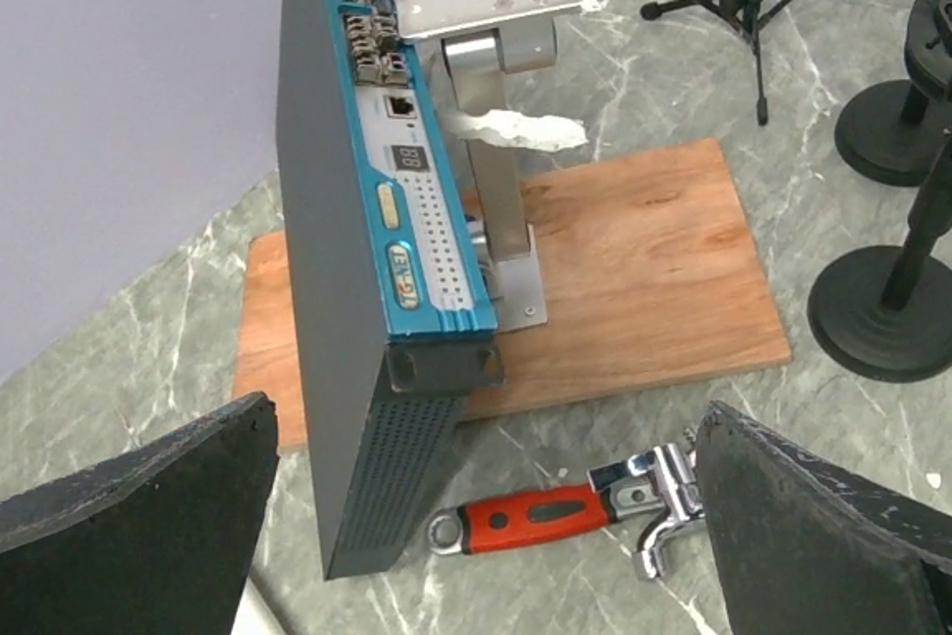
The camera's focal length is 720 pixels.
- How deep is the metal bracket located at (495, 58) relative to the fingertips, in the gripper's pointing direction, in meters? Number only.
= 0.27
